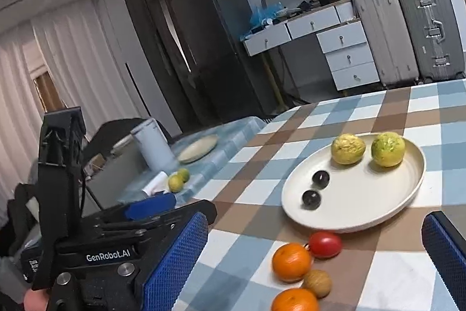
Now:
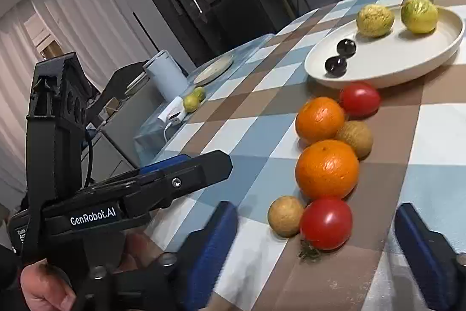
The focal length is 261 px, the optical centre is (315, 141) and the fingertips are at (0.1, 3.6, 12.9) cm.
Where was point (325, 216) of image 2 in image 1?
out of view
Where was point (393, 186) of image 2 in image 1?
out of view
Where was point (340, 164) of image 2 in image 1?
out of view
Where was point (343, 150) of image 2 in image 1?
[306, 300]
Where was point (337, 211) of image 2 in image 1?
out of view
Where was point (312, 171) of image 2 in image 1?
out of view
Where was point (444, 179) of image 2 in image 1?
out of view
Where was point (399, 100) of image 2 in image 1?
[359, 243]
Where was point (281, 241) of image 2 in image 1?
out of view
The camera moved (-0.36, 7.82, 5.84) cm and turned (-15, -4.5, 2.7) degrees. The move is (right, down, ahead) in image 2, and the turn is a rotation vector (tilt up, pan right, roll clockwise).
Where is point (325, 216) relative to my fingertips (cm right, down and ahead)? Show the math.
In image 1: out of view, so can't triangulate
Depth ≈ 14.2 cm
Right of the camera = (x - centre x) × depth / focal length = (325 - 315) × 14.2 / 261 = 0.5 cm
Down from the camera = (y - centre y) × depth / focal length = (216 - 141) × 14.2 / 261 = 4.1 cm
From the fingertips = (right, down, depth) - fingertips = (0.5, 4.1, 14.2) - (0.1, 3.6, 12.9) = (0.4, 0.5, 1.3) cm
Between the fingers? maybe
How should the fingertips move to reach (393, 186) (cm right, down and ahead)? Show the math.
In image 1: out of view, so can't triangulate
Depth ≈ 17.3 cm
Right of the camera ≈ 5.4 cm
Down from the camera ≈ 3.1 cm
From the fingertips = (right, down, depth) - fingertips = (5.4, 3.1, 17.3) - (0.1, 3.6, 12.9) = (5.3, -0.5, 4.4) cm
Between the fingers? no
